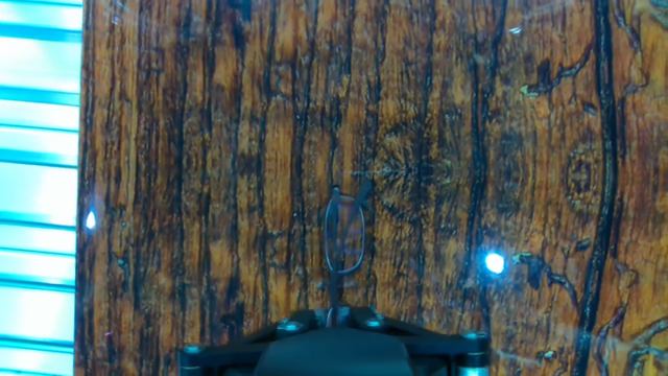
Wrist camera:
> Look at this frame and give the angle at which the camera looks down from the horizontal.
88°
